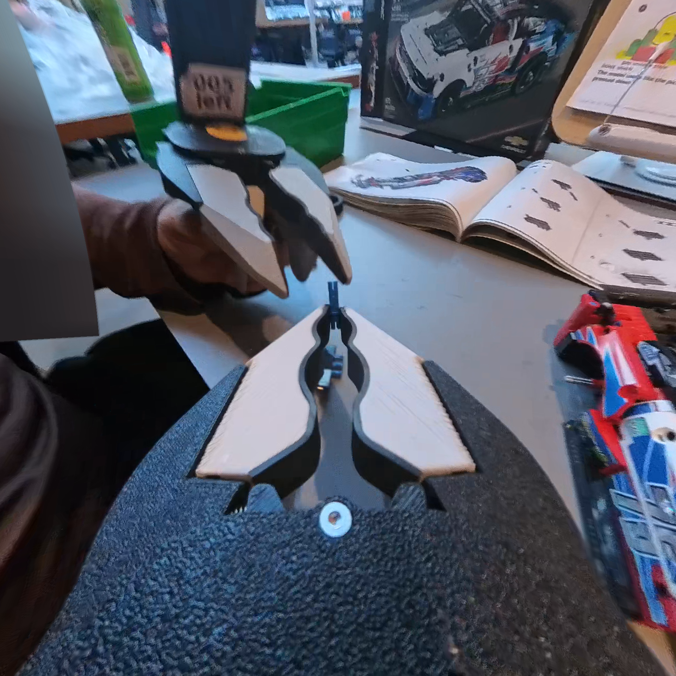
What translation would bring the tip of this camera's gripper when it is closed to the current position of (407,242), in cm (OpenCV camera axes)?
(8.6, -10.4, 19.6)

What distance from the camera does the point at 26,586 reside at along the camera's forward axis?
6.75 inches

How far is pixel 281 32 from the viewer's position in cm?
263.1

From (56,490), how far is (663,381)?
1.291 feet

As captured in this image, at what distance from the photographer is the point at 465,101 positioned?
544 millimetres

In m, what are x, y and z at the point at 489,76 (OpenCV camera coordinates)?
(0.265, -0.457, 0.496)

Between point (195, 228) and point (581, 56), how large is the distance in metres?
0.548

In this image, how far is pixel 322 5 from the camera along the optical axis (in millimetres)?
2406

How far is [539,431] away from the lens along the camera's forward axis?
19.2 cm

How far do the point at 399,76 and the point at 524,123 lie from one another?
1.004 feet

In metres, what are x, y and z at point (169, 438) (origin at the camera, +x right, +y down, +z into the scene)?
(-0.042, 0.025, 0.071)

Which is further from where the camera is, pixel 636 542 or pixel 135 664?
pixel 636 542

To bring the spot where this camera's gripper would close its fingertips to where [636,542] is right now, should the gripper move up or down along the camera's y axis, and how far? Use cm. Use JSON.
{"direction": "down", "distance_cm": 11.3}

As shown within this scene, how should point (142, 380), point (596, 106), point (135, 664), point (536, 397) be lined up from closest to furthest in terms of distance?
1. point (135, 664)
2. point (536, 397)
3. point (142, 380)
4. point (596, 106)

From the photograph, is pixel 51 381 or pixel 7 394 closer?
pixel 7 394

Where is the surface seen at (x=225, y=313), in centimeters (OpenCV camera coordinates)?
(-10.8, -2.3, 27.4)

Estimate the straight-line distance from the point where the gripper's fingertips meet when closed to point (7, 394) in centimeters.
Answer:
26.0

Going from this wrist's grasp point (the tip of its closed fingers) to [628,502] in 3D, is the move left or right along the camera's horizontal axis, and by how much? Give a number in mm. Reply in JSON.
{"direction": "right", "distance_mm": 151}

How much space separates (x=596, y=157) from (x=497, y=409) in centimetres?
57.7

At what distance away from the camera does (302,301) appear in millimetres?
285

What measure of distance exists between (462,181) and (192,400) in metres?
0.439

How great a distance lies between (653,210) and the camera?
0.375 metres

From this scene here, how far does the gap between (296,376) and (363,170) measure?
1.597 feet

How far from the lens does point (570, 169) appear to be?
14.87 inches

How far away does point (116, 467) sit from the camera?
26.2cm

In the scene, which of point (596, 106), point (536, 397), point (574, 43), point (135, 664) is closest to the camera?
point (135, 664)

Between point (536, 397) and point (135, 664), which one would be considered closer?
point (135, 664)
